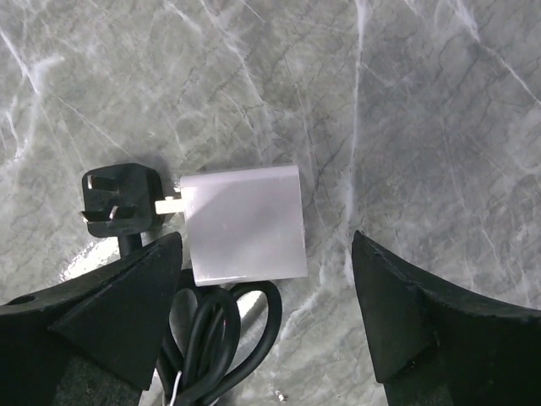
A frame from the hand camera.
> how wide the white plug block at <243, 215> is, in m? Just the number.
0.054
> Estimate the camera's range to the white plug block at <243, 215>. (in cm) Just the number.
15.3
